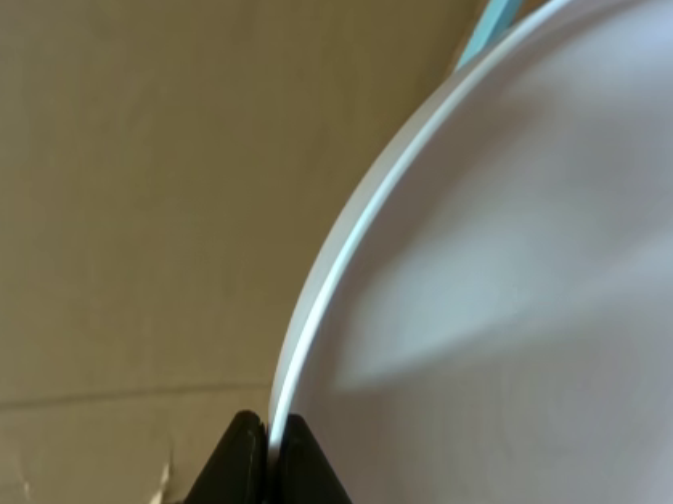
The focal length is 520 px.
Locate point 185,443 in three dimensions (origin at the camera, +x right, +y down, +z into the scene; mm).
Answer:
(-136, 173, 454)

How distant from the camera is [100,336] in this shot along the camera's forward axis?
345mm

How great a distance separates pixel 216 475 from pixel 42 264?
0.916 feet

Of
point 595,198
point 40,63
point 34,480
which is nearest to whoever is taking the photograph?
point 595,198

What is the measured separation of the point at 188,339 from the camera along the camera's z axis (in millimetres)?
395

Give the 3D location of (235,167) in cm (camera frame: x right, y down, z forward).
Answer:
(-6.8, -5.6, 34.4)

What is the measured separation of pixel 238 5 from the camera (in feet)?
0.96

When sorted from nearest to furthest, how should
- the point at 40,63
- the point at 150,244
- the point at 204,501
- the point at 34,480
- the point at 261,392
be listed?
1. the point at 204,501
2. the point at 40,63
3. the point at 150,244
4. the point at 34,480
5. the point at 261,392

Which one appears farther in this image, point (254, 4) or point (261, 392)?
point (261, 392)

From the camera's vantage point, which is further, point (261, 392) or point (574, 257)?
point (261, 392)

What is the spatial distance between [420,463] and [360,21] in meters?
0.29

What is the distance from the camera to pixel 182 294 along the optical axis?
37.0 cm

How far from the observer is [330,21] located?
0.33m

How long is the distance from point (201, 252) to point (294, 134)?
0.11 meters

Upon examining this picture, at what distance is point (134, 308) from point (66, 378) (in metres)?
0.07

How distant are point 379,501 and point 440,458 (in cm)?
2.1

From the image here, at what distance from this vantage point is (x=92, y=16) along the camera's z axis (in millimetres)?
248

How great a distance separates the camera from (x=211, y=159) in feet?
1.08

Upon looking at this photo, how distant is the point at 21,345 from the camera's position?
312 millimetres

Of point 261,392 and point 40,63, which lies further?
point 261,392

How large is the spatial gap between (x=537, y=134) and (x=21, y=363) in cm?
33.1

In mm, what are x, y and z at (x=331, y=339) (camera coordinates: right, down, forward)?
(-1, 19, 116)

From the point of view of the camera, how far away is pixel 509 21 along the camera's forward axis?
0.26 m
